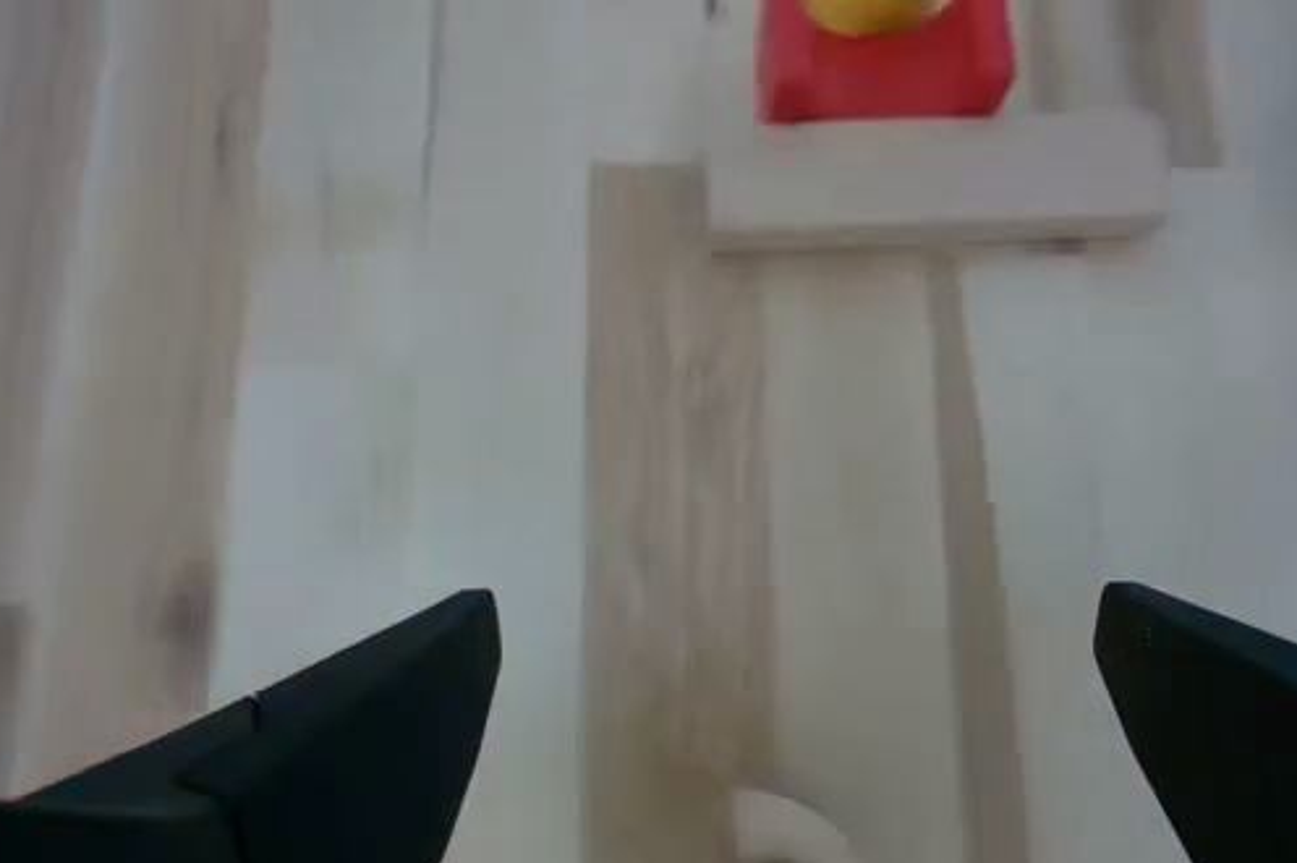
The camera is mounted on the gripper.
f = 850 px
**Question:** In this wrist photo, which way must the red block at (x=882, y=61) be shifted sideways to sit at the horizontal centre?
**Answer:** left

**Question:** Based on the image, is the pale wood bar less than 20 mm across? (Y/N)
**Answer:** N

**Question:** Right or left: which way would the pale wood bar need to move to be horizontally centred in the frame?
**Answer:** left

